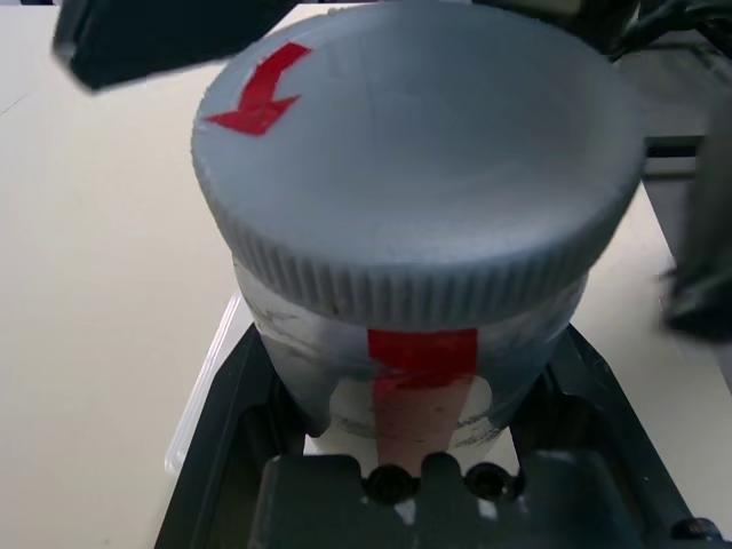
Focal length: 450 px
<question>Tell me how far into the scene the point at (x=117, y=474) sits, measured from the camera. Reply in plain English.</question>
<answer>Somewhere near 22.0 centimeters.</answer>
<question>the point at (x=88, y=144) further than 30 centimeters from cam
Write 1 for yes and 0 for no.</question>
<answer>1</answer>
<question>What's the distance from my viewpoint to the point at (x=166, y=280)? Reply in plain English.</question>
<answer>Close to 30.4 centimeters.</answer>
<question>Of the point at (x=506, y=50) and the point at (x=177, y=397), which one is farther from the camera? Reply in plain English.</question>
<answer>The point at (x=177, y=397).</answer>
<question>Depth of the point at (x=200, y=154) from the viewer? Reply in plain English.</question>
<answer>Its depth is about 5.7 centimeters.</answer>
